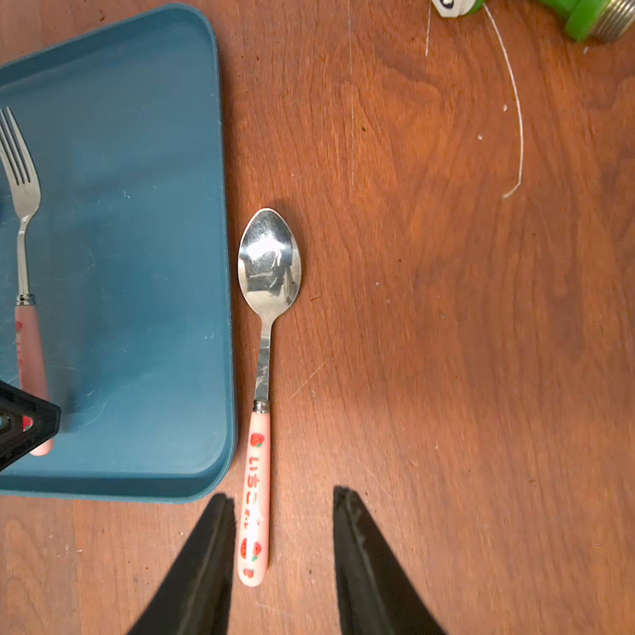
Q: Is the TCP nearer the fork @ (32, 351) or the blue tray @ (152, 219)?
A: The closer one is the blue tray.
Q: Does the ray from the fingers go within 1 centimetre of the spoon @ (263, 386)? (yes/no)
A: No
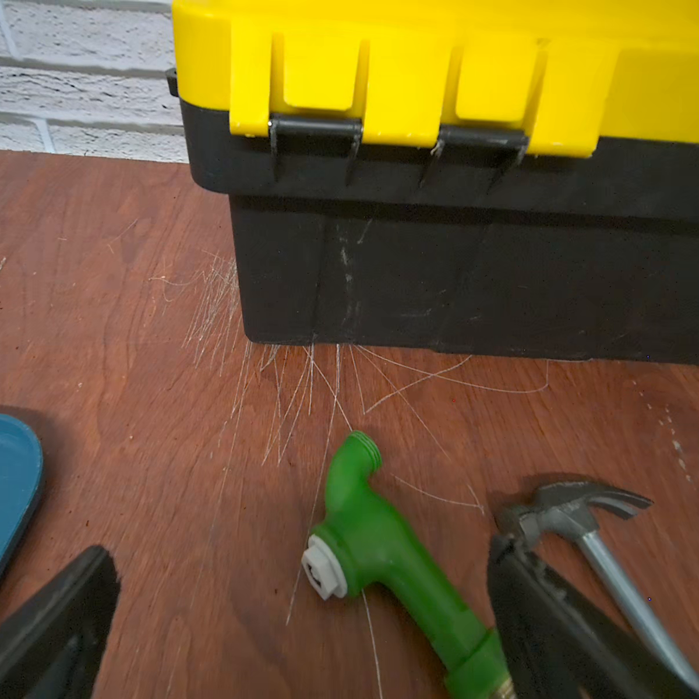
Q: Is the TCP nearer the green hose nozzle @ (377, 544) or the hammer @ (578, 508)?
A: The closer one is the green hose nozzle.
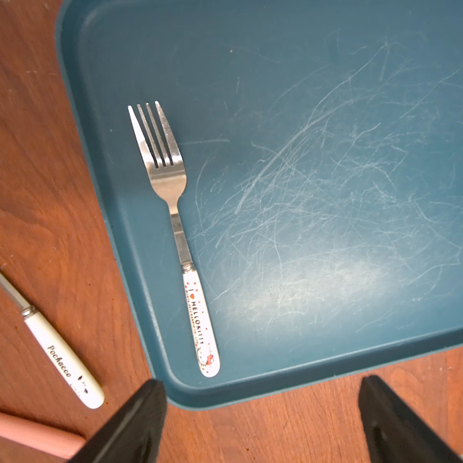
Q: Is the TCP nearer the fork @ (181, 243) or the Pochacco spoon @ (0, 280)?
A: The closer one is the fork.
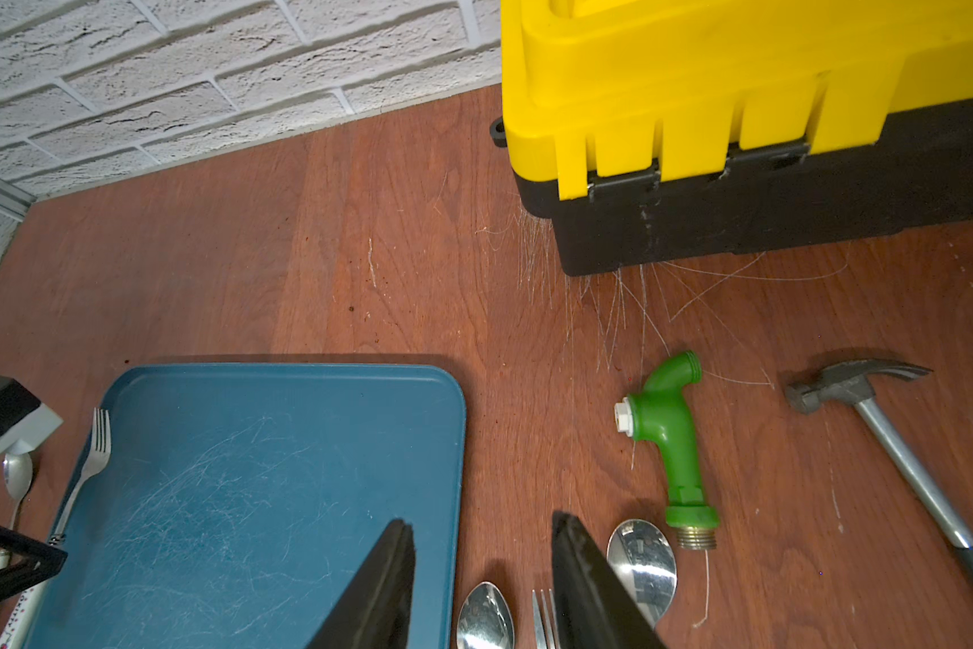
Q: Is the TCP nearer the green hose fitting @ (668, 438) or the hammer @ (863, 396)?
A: The closer one is the green hose fitting.
